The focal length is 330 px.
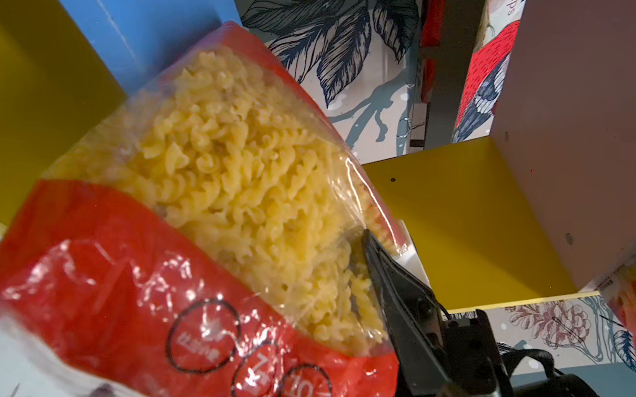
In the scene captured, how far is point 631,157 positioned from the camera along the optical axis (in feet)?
0.845

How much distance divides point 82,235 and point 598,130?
34.2 cm

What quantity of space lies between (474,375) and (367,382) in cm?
7.5

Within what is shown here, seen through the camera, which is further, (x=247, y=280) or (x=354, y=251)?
(x=354, y=251)

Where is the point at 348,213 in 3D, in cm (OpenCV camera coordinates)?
(1.3, 0.7, 15.9)

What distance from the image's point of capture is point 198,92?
11.6 centimetres

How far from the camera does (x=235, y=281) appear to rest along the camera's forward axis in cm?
9.6

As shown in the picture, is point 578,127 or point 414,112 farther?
point 414,112

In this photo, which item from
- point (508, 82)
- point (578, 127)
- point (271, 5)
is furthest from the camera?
point (271, 5)

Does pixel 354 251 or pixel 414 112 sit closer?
pixel 354 251

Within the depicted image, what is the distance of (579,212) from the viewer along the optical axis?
31.7 centimetres

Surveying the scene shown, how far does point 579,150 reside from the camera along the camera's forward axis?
0.999ft

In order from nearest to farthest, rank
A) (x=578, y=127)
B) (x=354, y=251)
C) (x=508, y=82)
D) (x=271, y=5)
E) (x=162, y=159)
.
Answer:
(x=162, y=159), (x=354, y=251), (x=578, y=127), (x=508, y=82), (x=271, y=5)

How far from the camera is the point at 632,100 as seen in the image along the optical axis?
9.82 inches

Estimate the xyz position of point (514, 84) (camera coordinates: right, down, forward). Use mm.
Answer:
(201, -110, 379)

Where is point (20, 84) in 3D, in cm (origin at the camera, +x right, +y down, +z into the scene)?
(-19.9, -7.1, 19.7)

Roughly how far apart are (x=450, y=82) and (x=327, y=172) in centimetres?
34.9

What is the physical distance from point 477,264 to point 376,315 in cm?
25.2

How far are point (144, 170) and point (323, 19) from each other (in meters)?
0.505

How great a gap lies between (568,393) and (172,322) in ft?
0.825

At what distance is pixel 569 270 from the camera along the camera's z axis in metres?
0.341

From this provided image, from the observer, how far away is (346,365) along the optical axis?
0.397 feet

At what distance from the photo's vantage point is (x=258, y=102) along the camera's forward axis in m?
0.134
